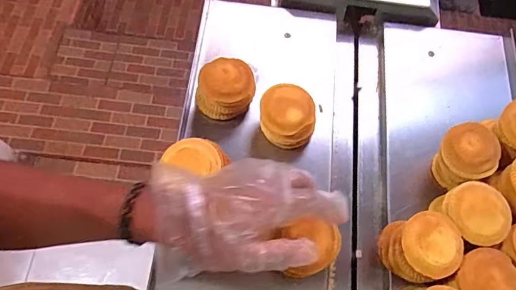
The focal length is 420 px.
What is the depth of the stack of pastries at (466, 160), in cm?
55.4
